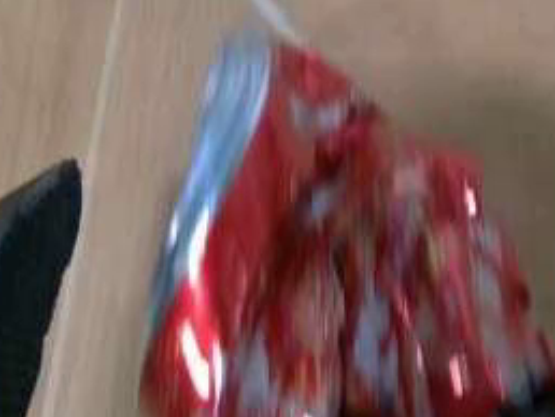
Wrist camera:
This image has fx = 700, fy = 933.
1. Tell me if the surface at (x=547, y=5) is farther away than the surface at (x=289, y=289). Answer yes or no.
yes
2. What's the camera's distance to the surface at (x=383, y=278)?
107 mm
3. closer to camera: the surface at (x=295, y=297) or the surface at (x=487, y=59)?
the surface at (x=295, y=297)
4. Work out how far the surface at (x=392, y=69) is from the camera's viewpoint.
167 mm
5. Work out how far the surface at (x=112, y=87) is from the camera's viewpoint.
179 mm
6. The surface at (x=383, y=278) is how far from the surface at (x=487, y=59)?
76 mm
